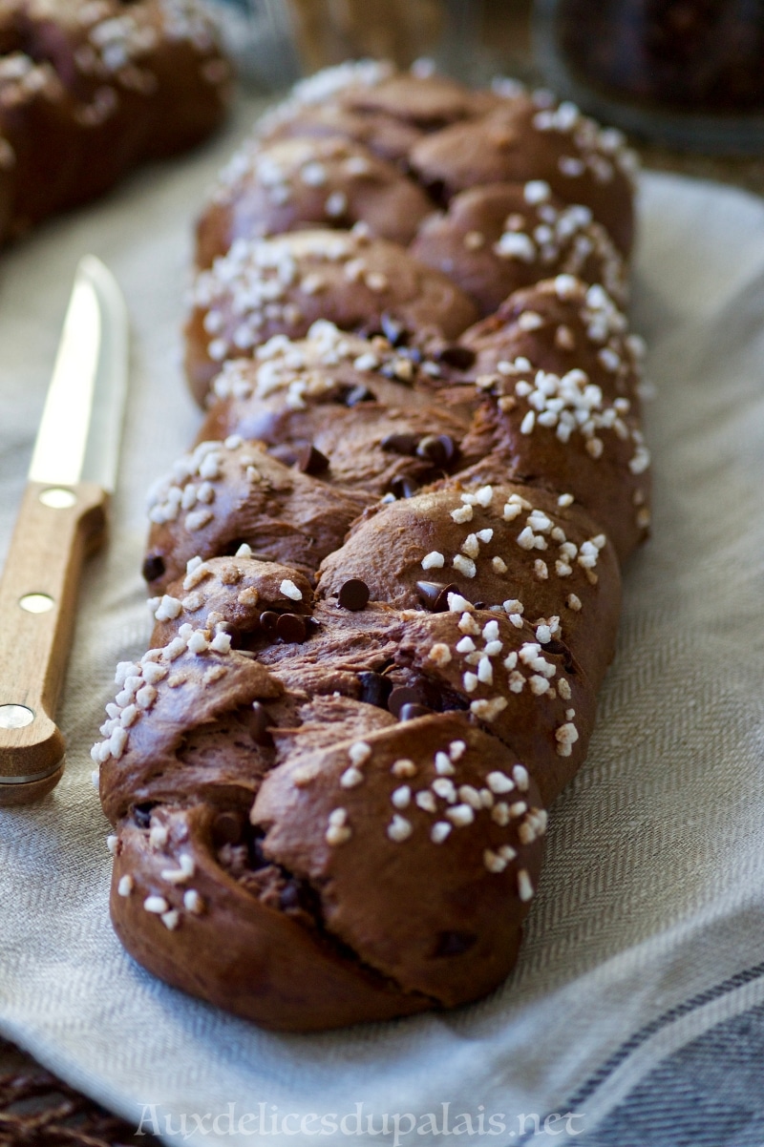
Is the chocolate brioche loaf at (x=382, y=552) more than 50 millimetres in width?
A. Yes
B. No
A. Yes
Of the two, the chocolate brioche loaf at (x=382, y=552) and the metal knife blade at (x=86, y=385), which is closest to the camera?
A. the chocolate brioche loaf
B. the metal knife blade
A. the chocolate brioche loaf
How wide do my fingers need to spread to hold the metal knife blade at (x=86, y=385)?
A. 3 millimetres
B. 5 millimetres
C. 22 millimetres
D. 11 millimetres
C. 22 millimetres
